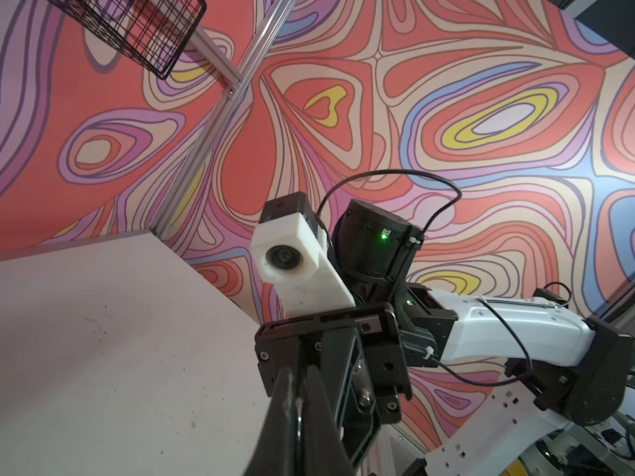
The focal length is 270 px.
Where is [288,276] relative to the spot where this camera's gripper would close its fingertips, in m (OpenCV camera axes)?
(-0.009, -0.028, 0.065)

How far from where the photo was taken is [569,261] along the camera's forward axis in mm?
661

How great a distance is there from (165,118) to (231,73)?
18.5 cm

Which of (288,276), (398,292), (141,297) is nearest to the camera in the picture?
(288,276)

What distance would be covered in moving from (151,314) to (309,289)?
46.0cm

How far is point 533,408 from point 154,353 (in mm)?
551

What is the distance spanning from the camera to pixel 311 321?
183 mm

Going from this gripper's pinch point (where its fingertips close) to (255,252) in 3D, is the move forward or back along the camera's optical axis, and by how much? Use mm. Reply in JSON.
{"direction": "forward", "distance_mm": 56}

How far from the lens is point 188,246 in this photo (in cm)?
76.4

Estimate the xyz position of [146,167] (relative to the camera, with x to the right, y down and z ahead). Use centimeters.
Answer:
(-40.5, -15.6, 59.5)

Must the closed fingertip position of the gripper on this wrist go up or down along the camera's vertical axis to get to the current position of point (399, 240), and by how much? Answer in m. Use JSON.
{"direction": "up", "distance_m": 0.047}

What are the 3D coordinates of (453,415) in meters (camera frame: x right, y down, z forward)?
(0.355, 0.437, 0.740)

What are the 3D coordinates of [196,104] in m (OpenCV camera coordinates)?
(-0.296, -0.304, 0.622)

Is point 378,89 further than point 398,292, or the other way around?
point 378,89

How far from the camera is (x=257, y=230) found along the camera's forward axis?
0.155 meters

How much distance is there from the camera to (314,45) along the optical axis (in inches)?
25.99

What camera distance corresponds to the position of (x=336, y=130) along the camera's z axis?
675 millimetres

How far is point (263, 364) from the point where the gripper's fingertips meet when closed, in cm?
10.4

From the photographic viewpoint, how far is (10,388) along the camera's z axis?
0.280 m

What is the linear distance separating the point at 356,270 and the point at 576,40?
0.747m

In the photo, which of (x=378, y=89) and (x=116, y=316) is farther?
(x=378, y=89)

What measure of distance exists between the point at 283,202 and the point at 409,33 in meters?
0.670

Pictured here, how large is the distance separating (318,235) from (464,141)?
0.617 meters

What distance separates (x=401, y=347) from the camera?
0.178 meters

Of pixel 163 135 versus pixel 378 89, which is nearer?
pixel 163 135

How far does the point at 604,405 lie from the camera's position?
0.339m

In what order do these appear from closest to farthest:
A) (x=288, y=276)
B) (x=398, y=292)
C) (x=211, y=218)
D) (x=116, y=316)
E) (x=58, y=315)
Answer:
(x=288, y=276), (x=398, y=292), (x=58, y=315), (x=116, y=316), (x=211, y=218)
